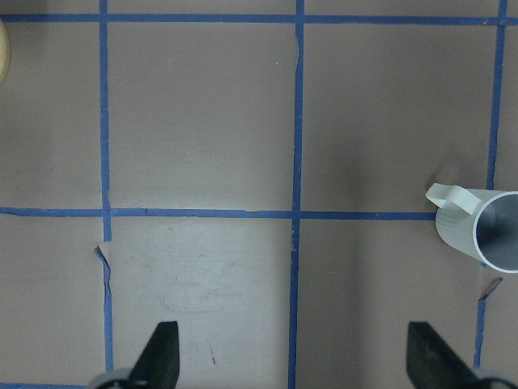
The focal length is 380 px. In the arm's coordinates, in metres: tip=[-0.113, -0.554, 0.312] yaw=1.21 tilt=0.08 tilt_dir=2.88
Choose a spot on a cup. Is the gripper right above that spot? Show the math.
Cup: pixel (475, 219)
Where the gripper would land: (275, 232)
Gap right in the image ≈ 0.198 m
Gap up in the image ≈ 0.024 m
Image right, in the arm's axes = (cos(yaw), sin(yaw)) = (cos(1.21), sin(1.21)) = (0.353, 0.936)
Image up, in the arm's axes = (-sin(yaw), cos(yaw)) = (-0.936, 0.353)
Move = gap right × image right + gap up × image up = 0.198 × (0.353, 0.936) + 0.024 × (-0.936, 0.353) = (0.047, 0.194) m
Goal = tip + move = (-0.113, -0.554) + (0.047, 0.194) = (-0.066, -0.360) m
Length of the move = √(0.047² + 0.194²) = 0.200 m
Lined up (within 0.02 m)? 0.200 ≥ 0.02, so no
